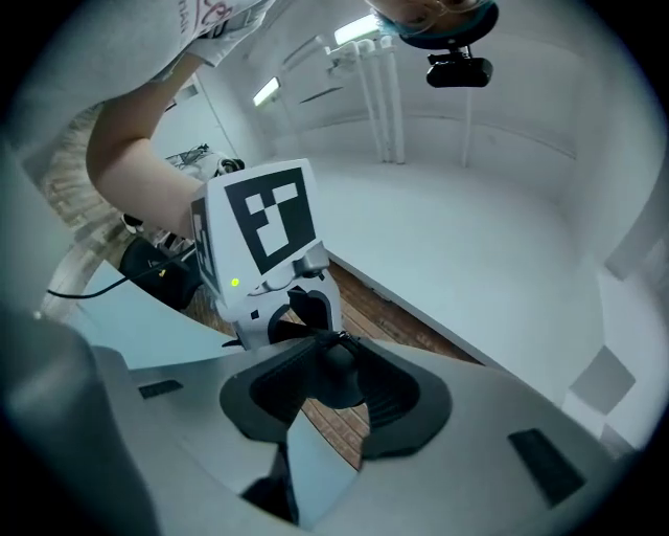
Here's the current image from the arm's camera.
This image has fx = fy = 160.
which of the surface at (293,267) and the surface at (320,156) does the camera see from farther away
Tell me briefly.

That would be the surface at (320,156).

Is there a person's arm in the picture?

Yes, at the upper left.

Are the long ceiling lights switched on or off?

Switched on.

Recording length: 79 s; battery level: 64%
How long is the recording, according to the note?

The recording is 79 seconds long.

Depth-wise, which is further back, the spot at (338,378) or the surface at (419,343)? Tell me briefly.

The surface at (419,343).

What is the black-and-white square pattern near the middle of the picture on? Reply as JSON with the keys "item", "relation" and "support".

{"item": "black-and-white square pattern", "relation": "on", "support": "white handheld device"}

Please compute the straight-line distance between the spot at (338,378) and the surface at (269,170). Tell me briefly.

~162 millimeters

